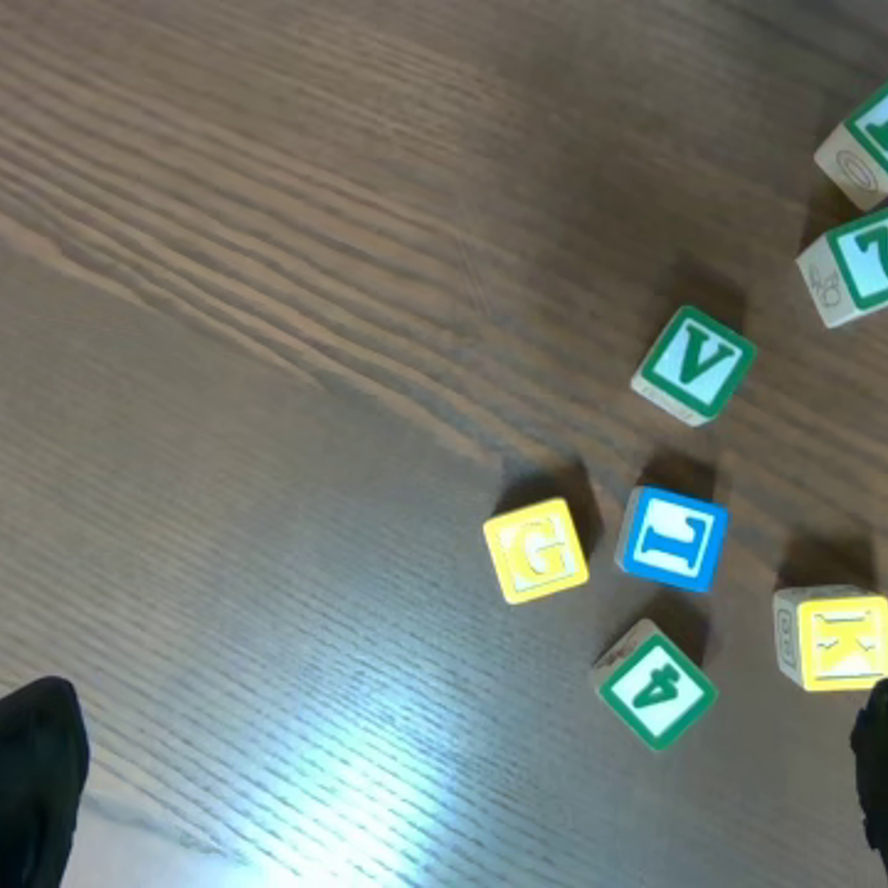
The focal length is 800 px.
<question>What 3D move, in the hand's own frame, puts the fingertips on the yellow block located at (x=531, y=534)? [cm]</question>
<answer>right by 2.4, down by 7.7 and forward by 16.4</answer>
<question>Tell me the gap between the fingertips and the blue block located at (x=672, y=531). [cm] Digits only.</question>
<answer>19.0</answer>
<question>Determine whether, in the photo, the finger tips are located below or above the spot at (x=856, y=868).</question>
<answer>above</answer>
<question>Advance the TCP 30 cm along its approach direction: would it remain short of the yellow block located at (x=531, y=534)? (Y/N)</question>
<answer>N</answer>
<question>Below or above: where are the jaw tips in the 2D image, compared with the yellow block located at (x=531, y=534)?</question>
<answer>below</answer>
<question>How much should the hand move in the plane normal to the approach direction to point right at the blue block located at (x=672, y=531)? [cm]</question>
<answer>right by 7.2 and down by 7.4</answer>
